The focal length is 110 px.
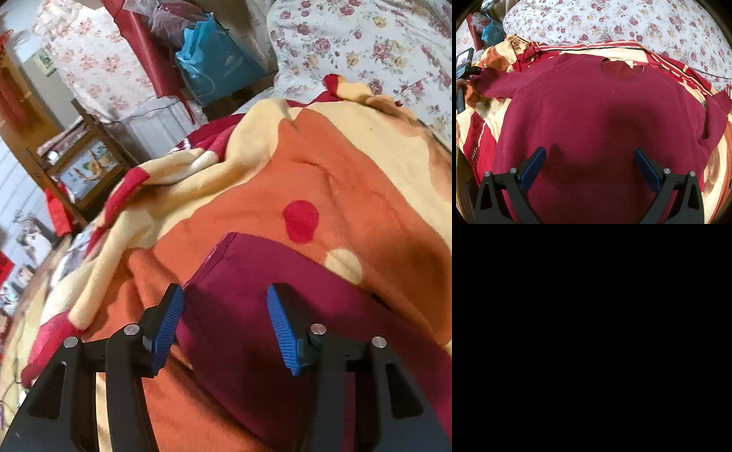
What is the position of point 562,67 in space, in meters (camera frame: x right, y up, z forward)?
(-0.063, 0.116, 0.220)

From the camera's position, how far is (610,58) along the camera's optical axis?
260 mm

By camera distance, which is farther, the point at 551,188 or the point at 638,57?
the point at 638,57

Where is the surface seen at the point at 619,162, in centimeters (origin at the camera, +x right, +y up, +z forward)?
(3.5, -5.1, 11.1)

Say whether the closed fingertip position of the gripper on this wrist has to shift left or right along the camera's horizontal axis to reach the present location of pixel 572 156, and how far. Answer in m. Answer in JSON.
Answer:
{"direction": "left", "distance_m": 0.021}

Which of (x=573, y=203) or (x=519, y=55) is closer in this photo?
(x=573, y=203)

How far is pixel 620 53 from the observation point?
0.827ft

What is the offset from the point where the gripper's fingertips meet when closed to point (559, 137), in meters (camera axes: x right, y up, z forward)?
(-0.041, 0.010, 0.003)

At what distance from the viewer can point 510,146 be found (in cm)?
11.8

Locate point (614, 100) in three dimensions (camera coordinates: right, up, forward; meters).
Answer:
(0.039, 0.027, 0.158)

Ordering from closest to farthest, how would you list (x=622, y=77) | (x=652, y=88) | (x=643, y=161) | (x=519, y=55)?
1. (x=643, y=161)
2. (x=652, y=88)
3. (x=622, y=77)
4. (x=519, y=55)

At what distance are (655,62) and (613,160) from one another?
0.915ft

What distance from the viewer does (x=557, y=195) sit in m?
0.094

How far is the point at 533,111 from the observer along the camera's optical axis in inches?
6.04

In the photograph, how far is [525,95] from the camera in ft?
0.572

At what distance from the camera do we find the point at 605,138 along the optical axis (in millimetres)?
127

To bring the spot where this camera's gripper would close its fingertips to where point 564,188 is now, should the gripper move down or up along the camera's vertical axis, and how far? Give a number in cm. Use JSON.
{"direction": "down", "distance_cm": 4.4}

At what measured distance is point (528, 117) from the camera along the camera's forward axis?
14.7 centimetres

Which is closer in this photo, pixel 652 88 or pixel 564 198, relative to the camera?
pixel 564 198

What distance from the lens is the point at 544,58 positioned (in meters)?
0.314

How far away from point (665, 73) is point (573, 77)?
238mm

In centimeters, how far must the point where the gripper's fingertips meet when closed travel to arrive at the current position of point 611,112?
5.5

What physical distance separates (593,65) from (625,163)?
19.8cm

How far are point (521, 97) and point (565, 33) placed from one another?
0.289 metres

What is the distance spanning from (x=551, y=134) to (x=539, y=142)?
0.068 feet

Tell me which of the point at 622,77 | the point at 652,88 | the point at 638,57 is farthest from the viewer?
the point at 638,57

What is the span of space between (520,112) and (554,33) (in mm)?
342
